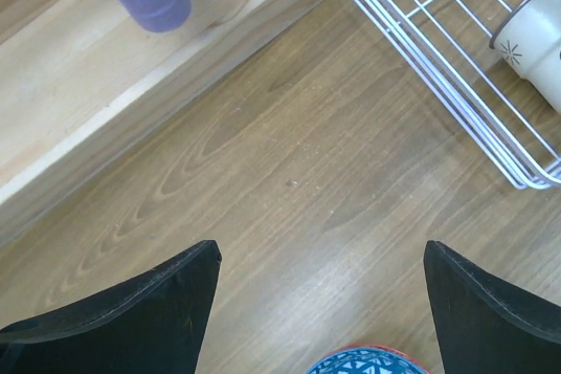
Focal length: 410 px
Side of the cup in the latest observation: right.
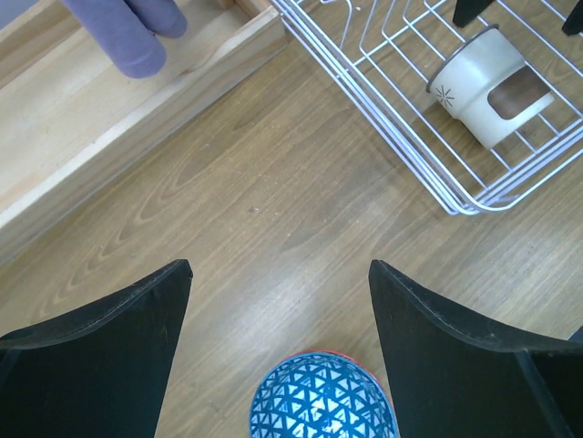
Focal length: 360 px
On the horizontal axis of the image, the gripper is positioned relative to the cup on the left.
